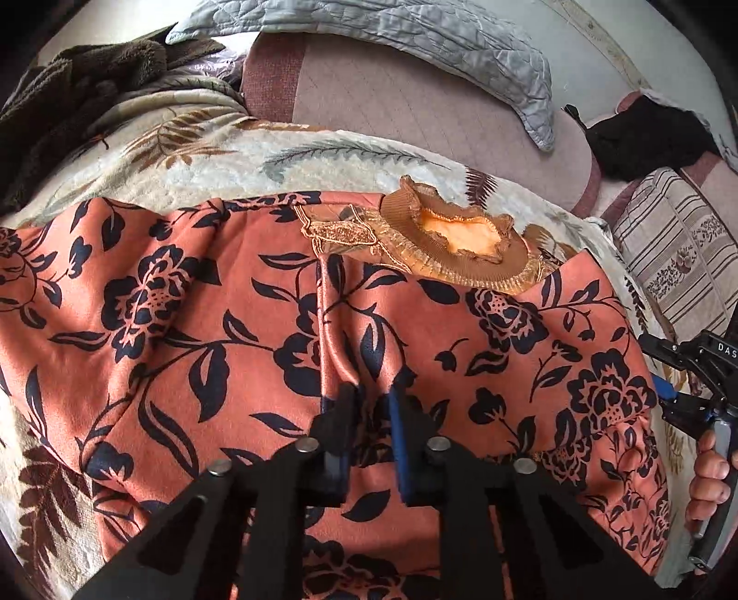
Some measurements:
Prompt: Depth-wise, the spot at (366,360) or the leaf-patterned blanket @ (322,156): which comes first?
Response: spot at (366,360)

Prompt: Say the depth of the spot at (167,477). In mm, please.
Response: 79

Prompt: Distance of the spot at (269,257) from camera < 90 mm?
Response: nope

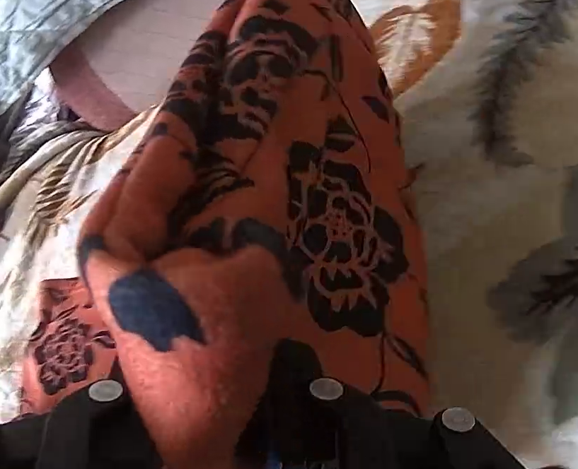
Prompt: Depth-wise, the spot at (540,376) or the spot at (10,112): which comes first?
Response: spot at (540,376)

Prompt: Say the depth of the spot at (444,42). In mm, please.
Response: 342

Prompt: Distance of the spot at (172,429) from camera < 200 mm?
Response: yep

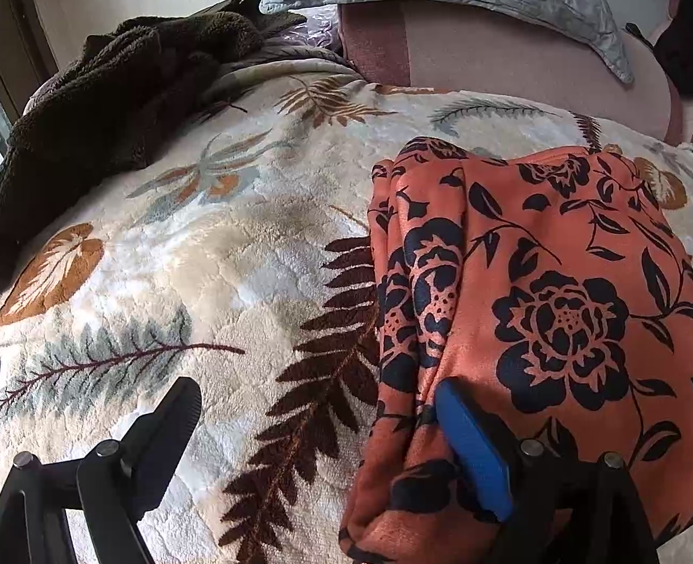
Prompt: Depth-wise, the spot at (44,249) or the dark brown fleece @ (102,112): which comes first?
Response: spot at (44,249)

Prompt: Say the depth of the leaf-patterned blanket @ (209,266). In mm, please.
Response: 180

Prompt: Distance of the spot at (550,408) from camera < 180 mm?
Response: yep

